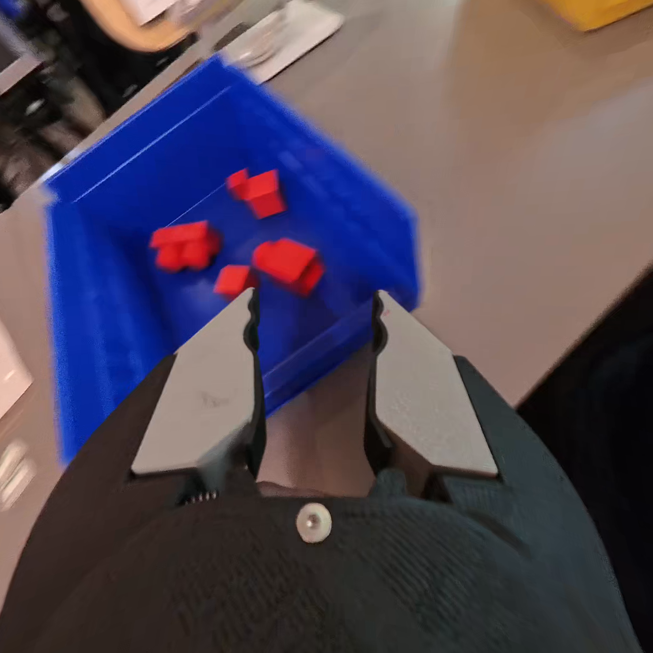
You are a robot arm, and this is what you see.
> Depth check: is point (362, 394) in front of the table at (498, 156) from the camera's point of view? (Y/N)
Y
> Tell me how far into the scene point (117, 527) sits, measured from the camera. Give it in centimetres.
~5.2 cm
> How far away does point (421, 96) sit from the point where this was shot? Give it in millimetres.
~314 mm
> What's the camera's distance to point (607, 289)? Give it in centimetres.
~20.1 cm
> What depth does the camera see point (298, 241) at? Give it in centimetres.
~28.6 cm
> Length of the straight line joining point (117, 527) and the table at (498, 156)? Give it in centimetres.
~33.7 cm
